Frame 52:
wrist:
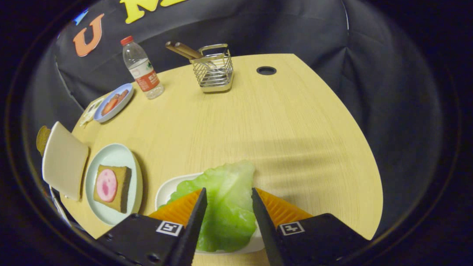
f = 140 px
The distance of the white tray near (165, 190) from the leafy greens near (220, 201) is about 9.9 centimetres.
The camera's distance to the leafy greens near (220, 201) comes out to 13.2 centimetres.
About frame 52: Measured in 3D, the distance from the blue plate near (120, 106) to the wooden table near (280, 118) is 46.8 centimetres.
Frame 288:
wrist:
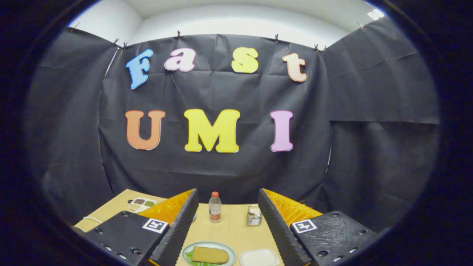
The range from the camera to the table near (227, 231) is 51.4 centimetres.
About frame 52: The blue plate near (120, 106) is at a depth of 33.2 centimetres.
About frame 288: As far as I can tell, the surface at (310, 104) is 89.8 centimetres from the camera.
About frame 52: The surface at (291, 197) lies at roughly 15.1 centimetres from the camera.
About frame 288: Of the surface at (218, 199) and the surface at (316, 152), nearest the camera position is the surface at (218, 199).
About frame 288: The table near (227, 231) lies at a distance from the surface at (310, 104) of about 105.0 centimetres.
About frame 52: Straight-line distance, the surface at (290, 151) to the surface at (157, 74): 59.6 centimetres.
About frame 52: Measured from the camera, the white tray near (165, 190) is 17.2 centimetres away.
